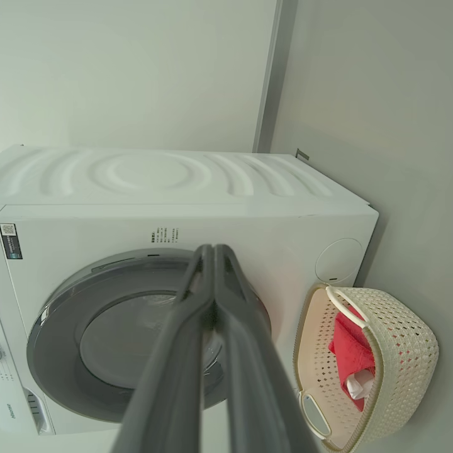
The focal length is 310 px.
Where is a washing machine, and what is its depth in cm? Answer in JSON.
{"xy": [65, 231], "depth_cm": 47.3}
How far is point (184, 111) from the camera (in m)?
1.01
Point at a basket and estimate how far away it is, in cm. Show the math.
Location: (321, 404)
Edge pixels: (294, 360), (428, 382)
Span in pixels = √((428 - 294)² + (382 - 360)²) = 136 px
True span ≈ 25.2 cm
Distance from the camera = focal length · true span / span in pixels = 310 · 25.2 / 136 = 57.4 cm
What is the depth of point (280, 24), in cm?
92.5
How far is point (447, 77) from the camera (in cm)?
45.6
